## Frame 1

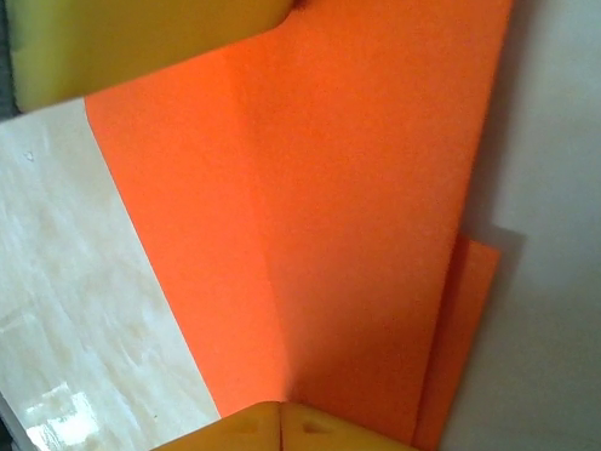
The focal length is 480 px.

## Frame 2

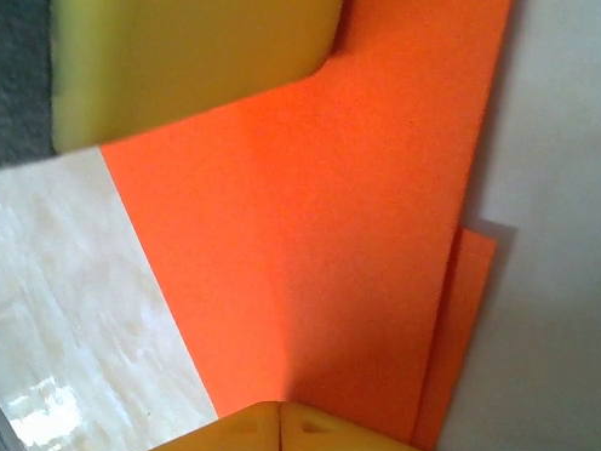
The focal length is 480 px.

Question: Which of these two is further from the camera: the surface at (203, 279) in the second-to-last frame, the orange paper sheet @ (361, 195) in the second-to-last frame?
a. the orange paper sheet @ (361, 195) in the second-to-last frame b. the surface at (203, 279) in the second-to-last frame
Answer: b

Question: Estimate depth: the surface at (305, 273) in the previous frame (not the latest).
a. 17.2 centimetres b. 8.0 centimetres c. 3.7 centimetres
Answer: b

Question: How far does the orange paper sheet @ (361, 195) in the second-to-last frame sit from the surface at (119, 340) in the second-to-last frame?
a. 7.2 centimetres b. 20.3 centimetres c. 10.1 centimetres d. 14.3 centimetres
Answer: c

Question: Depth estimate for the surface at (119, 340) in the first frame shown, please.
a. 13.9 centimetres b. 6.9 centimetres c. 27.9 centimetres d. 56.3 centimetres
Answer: a

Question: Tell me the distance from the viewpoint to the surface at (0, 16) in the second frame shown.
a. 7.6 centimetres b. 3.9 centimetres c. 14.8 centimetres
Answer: b

